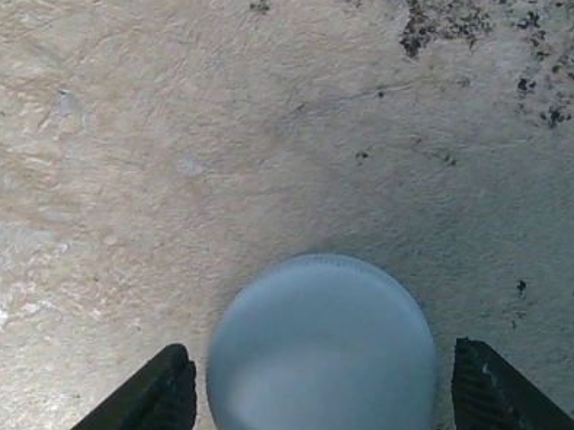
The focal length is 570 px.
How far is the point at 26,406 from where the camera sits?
113 mm

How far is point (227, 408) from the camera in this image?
9.3 cm

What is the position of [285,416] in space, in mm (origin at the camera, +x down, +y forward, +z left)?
(31, 91, 0)

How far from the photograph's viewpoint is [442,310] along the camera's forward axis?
10.4 centimetres

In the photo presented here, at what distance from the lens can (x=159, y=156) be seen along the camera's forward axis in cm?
10.9

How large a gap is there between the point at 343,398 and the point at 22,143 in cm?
7.6

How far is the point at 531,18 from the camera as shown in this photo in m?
0.10

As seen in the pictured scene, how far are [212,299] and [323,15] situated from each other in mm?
57

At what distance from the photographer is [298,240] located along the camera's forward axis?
0.349 feet

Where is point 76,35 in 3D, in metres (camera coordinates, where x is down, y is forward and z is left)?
(-0.035, 0.110, 0.041)

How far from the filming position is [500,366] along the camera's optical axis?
8.1 centimetres

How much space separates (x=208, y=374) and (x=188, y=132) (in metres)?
0.04

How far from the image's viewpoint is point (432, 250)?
10.4cm

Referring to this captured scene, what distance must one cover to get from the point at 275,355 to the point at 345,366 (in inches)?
0.44

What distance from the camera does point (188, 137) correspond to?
108 mm

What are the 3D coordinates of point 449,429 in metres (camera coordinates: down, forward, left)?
(0.039, 0.105, -0.030)

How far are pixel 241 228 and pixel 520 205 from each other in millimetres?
52
